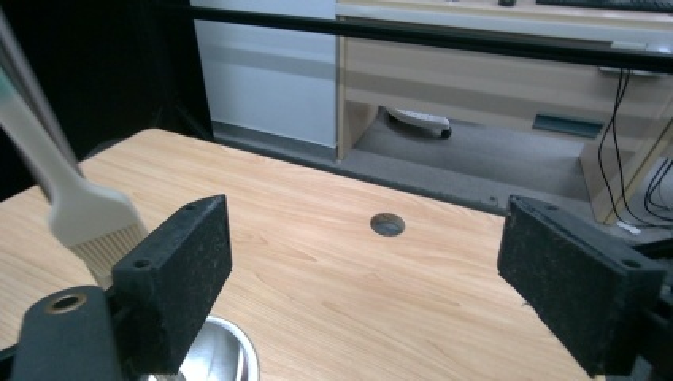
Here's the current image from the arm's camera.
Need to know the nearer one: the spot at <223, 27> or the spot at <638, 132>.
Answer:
spot at <638, 132>
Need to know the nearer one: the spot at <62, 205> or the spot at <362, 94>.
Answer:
spot at <62, 205>
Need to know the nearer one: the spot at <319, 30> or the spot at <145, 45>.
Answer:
spot at <319, 30>
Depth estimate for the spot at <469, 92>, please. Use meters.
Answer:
1.35
